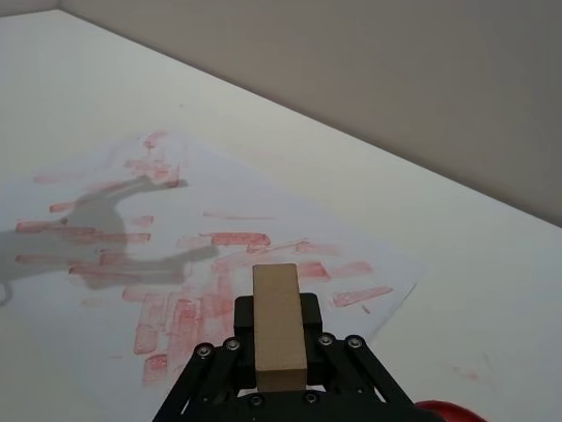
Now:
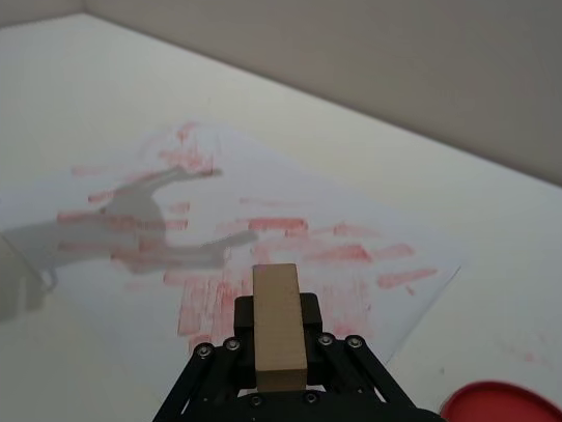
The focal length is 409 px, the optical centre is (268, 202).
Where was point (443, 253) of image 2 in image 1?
[399, 272]
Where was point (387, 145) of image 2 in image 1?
[353, 161]
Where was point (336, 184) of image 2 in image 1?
[300, 199]
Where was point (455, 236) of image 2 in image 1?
[412, 255]
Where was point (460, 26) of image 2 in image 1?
[426, 48]
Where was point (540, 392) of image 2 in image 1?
[481, 411]
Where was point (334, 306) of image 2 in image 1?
hidden
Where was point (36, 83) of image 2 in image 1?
[2, 83]
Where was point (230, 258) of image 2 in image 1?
[191, 274]
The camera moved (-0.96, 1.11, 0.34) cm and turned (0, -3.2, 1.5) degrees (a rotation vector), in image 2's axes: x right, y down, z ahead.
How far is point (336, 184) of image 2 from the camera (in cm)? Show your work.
In image 1: (300, 199)
Lens distortion: small
With the camera's turn undone = (300, 199) rotated by (0, 3.2, -1.5) degrees = (323, 198)
Shift in y = 198 − 184 = 14 px
Pixels from centre = 198 − 202 = -4 px
Depth = (focal length × move down − pixels from centre × move ahead) / shift = (409 × 1.11 − (-4) × 0.34) / 14 = (453.99 − (-1.36)) / 14 = 455.35 / 14 = 32.5 cm
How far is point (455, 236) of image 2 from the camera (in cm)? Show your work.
In image 1: (412, 255)
Lens distortion: small
With the camera's turn undone = (412, 255) rotated by (0, 3.2, -1.5) degrees = (440, 252)
Shift in y = 252 − 236 = 16 px
Pixels from centre = 252 − 202 = 50 px
Depth = (focal length × move down − pixels from centre × move ahead) / shift = (409 × 1.11 − 50 × 0.34) / 16 = (453.99 − 17) / 16 = 436.99 / 16 = 27.3 cm
